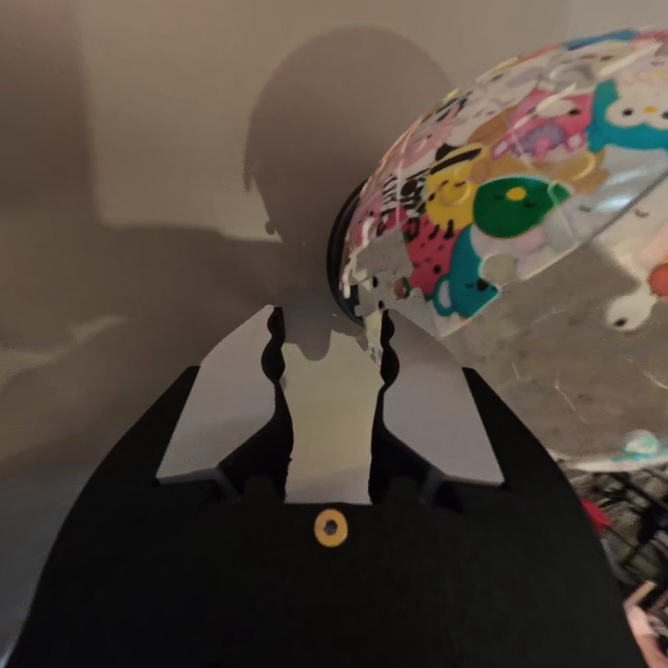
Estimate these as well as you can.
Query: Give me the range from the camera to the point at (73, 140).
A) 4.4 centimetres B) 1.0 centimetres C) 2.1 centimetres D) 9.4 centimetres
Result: D
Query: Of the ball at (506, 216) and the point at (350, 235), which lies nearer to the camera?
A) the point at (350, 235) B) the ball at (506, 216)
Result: B
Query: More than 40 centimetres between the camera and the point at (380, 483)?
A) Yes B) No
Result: B
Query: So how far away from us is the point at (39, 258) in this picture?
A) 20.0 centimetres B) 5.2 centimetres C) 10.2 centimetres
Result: C
